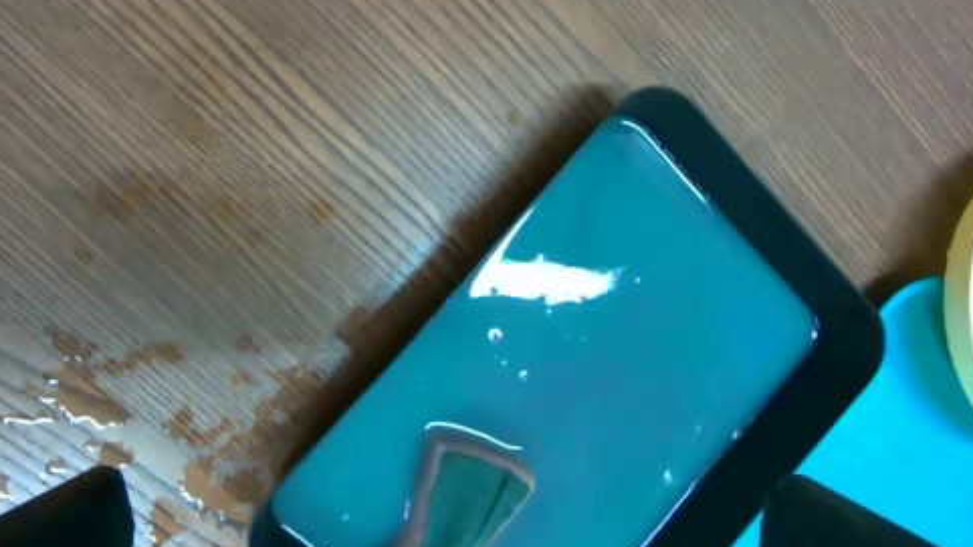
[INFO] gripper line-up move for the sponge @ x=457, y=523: 0 cm to the right; 16 cm down
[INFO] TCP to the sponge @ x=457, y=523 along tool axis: 14 cm
